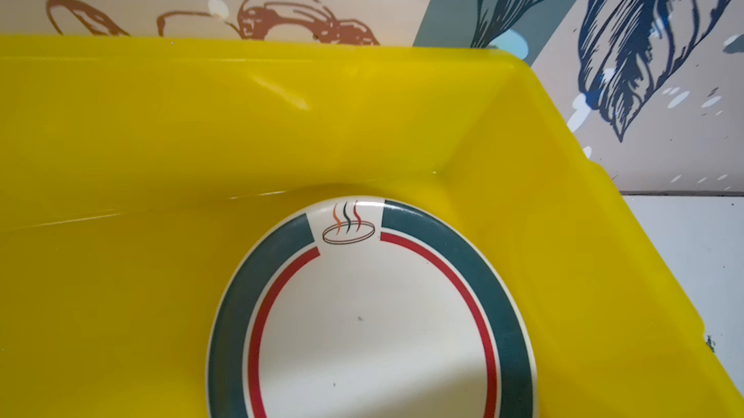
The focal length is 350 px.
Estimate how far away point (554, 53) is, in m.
0.216
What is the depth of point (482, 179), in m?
0.234
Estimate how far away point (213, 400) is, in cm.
15.0
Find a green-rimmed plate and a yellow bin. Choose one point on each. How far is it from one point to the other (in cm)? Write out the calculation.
Green-rimmed plate: pixel (370, 362), depth ≈ 18.3 cm
Yellow bin: pixel (81, 165), depth ≈ 15.7 cm
Offset in the image plane ≈ 16.0 cm
Depth offset = 18.3 - 15.7 = 2.6 cm
Distance = √(offset in the image plane² + depth offset²) = √(16.0² + 2.6²) = 16.2 cm
